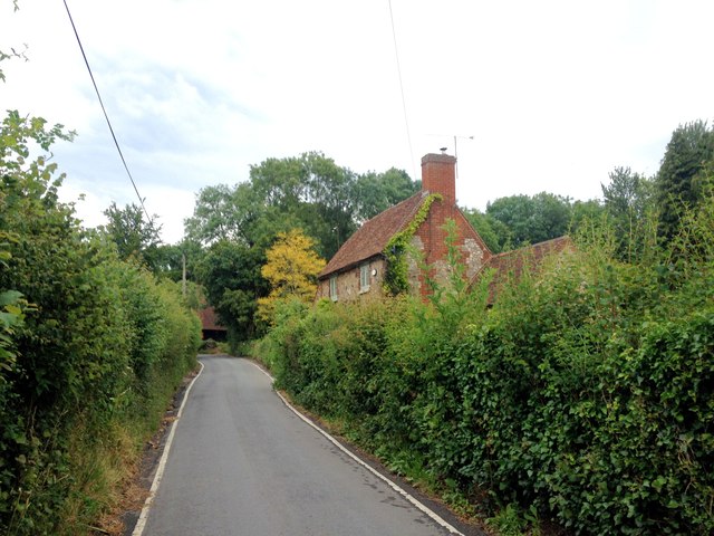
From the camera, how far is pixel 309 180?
236ft

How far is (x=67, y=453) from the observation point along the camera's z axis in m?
6.48

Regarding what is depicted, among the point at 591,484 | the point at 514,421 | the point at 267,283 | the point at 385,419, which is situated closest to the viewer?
the point at 591,484

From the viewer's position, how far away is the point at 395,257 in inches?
1139

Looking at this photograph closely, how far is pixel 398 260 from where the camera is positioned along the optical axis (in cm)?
2891

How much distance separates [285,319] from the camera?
27828 mm

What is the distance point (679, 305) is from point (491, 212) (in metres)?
63.5

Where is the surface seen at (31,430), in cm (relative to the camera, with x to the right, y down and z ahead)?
(-292, 146, 525)

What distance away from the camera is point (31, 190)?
5.43 m

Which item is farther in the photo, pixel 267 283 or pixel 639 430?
pixel 267 283

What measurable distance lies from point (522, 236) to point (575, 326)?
57.1 metres

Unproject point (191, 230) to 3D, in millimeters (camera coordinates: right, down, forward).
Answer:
(-19981, -4507, 70375)

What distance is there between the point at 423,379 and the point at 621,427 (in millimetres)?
4995

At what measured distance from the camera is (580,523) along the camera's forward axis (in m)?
5.92

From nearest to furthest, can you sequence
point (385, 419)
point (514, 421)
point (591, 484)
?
point (591, 484) → point (514, 421) → point (385, 419)

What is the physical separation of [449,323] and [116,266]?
21.6ft

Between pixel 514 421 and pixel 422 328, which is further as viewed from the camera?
pixel 422 328

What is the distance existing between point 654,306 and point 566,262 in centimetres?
131

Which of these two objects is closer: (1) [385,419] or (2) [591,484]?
(2) [591,484]

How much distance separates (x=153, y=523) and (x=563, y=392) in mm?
5517

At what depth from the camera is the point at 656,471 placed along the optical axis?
16.6 ft

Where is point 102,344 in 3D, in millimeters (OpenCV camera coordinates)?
(-2951, 885, 6754)

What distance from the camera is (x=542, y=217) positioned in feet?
204
